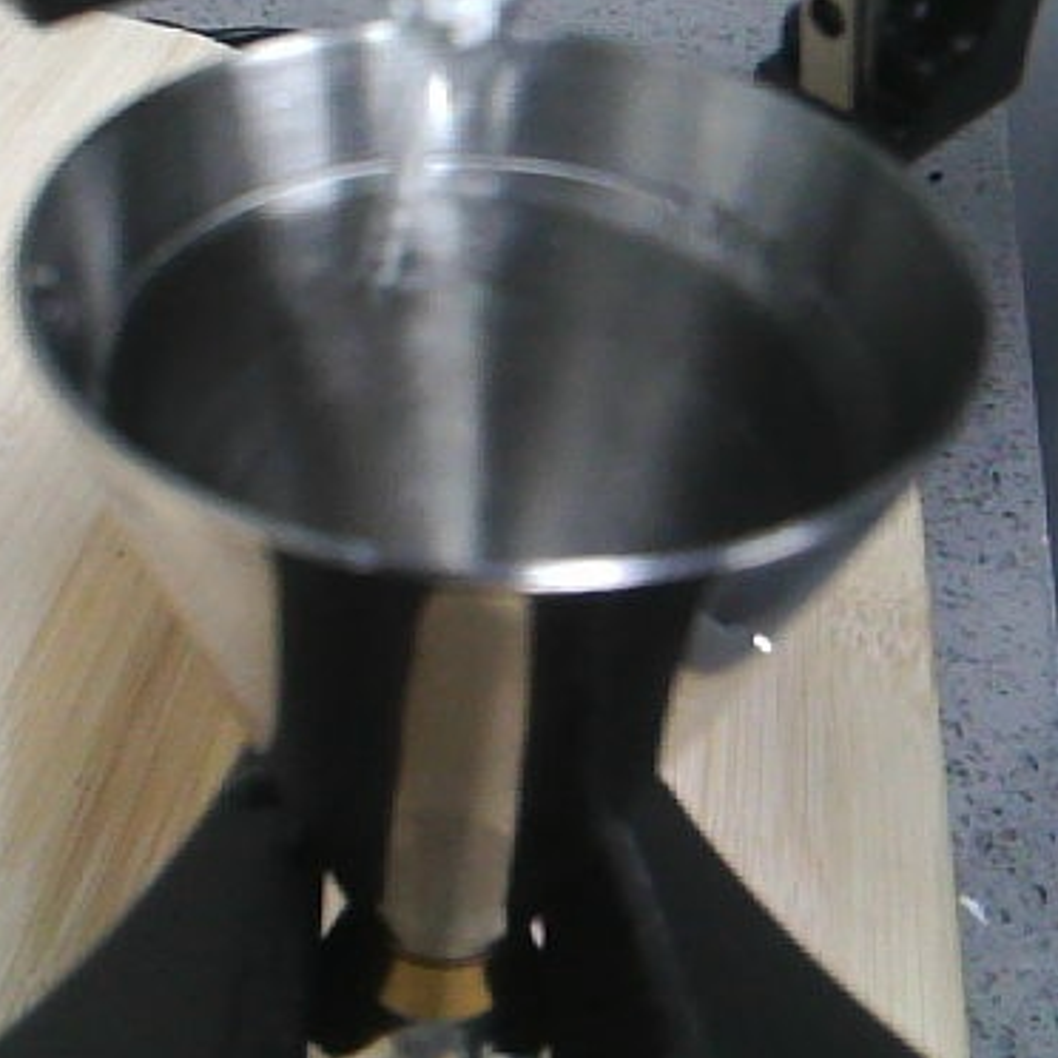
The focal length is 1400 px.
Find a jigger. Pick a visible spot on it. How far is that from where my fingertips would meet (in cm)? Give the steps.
Where the fingertips would meet: pixel (443, 813), depth ≈ 11.6 cm
Jigger: pixel (456, 422), depth ≈ 12.3 cm
Ahead = object depth − fingertip depth = 12.3 − 11.6 = 0.7 cm
Right of the fingertips ≈ 0.1 cm
Down from the fingertips ≈ -3.2 cm
Straight-line distance = √(ahead² + right² + down²) = √(0.7² + 0.1² + (-3.2)²) = 3.3 cm
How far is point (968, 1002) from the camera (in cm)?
20.8
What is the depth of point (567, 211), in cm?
11.5
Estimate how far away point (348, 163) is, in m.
0.112
